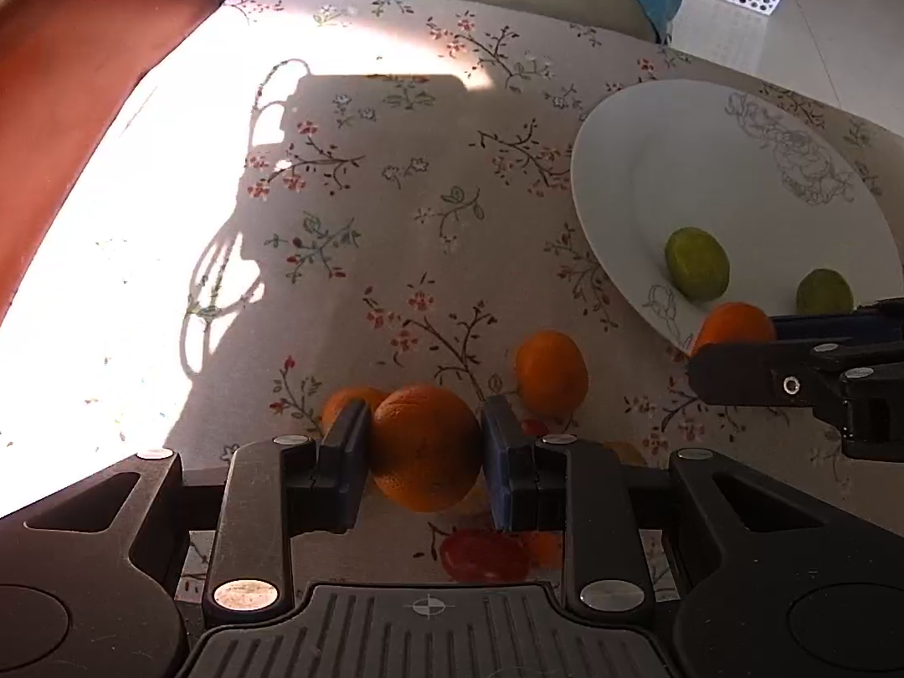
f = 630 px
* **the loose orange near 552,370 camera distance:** 22.7 cm
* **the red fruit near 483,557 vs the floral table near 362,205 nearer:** The red fruit
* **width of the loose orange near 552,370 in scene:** 2.7 cm
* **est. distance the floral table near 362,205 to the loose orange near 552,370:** 12.7 cm
